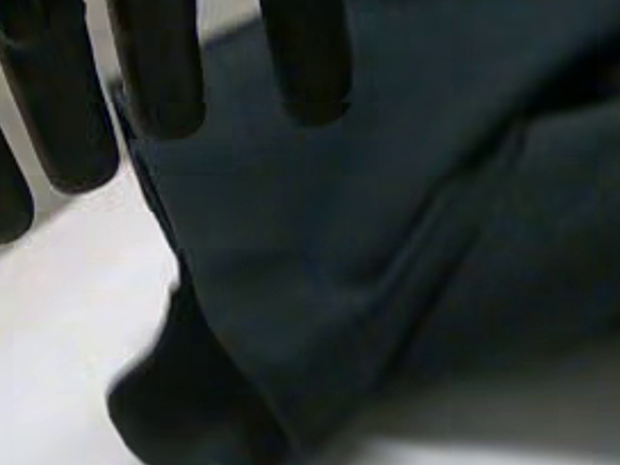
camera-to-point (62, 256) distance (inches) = 22.4
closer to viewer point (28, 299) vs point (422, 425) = point (422, 425)
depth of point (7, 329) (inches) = 19.5
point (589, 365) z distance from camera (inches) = 9.9
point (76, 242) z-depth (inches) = 22.7
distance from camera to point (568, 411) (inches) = 9.3
